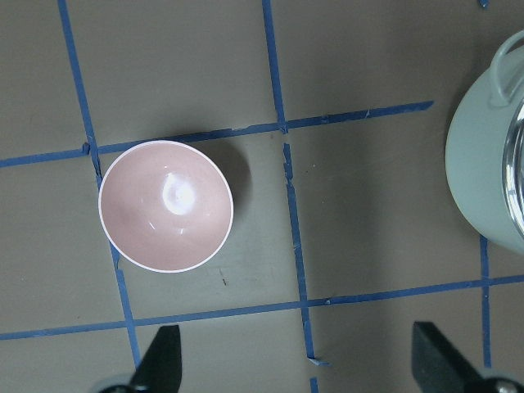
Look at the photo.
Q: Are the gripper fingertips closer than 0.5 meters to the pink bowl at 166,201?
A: Yes.
